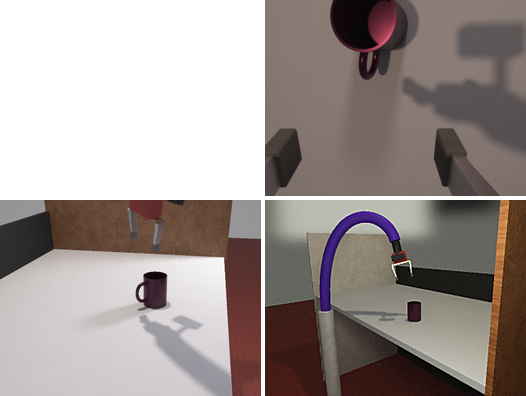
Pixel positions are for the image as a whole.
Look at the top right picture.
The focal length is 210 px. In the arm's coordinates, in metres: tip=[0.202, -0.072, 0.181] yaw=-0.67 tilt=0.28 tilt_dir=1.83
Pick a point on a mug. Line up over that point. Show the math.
Mug: pixel (368, 28)
Going straight down, the gripper lands at: (410, 83)
Offset right in the image ≈ -0.063 m
Offset up in the image ≈ 0.081 m
Image right, in the arm's axes = (cos(yaw), sin(yaw)) = (cos(-0.67), sin(-0.67)) = (0.784, -0.621)
Image up, in the arm's axes = (-sin(yaw), cos(yaw)) = (0.621, 0.784)
Move = offset right × image right + offset up × image up = -0.063 × (0.784, -0.621) + 0.081 × (0.621, 0.784) = (0.001, 0.103) m
Goal = tip + move = (0.202, -0.072) + (0.001, 0.103) = (0.203, 0.031) m
Length of the move = √(0.001² + 0.103²) = 0.103 m
Lined up already (within 0.02 m)? 0.103 ≥ 0.02, so no
